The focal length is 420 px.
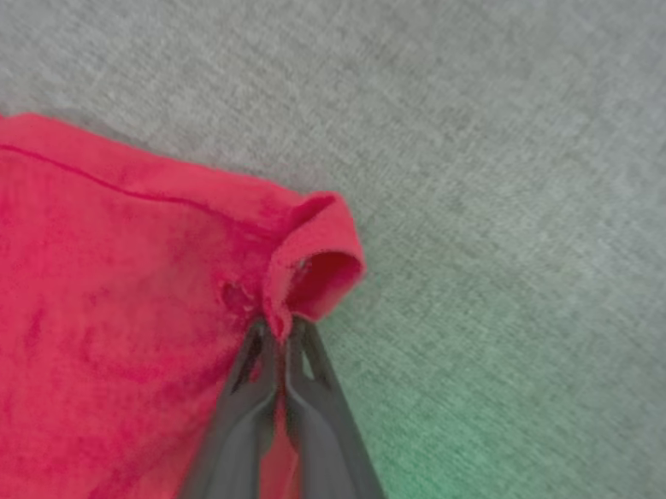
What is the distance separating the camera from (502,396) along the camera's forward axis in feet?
0.37

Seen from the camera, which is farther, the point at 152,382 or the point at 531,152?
the point at 531,152

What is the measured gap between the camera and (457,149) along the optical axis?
0.368ft

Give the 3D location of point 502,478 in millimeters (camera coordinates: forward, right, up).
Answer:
(112, 42, -58)

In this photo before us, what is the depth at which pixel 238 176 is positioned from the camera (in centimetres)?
9.5

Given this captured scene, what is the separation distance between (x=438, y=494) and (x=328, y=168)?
0.09 meters

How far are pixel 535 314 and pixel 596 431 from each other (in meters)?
0.04

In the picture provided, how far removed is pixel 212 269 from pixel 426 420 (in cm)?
6.5

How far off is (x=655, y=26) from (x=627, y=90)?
0.02 m

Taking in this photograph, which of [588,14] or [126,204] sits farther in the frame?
[588,14]

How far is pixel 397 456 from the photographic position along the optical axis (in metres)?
0.11

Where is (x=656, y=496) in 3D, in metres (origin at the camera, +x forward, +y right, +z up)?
(0.120, 0.085, -0.065)

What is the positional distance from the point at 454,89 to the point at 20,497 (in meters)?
0.14

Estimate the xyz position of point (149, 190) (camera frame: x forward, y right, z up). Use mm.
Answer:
(89, -41, 13)

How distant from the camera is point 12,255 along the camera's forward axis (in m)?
0.09

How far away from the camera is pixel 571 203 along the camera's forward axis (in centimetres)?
11.7

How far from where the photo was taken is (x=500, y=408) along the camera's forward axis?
0.11 meters

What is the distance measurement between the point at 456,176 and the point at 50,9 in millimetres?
111

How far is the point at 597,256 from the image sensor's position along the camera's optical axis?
118mm

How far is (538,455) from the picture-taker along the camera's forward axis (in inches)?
4.49

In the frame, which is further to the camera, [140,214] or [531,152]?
[531,152]
